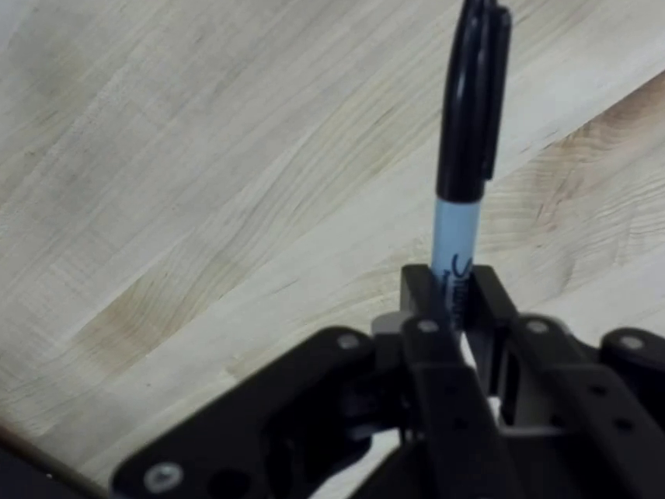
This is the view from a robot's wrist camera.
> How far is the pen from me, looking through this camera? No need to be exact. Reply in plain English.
Estimated at 142 mm.
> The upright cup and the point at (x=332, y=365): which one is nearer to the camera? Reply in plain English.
I don't see any upright cup in this image.
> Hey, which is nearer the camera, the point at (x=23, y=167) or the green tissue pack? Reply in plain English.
I can't see the green tissue pack here.
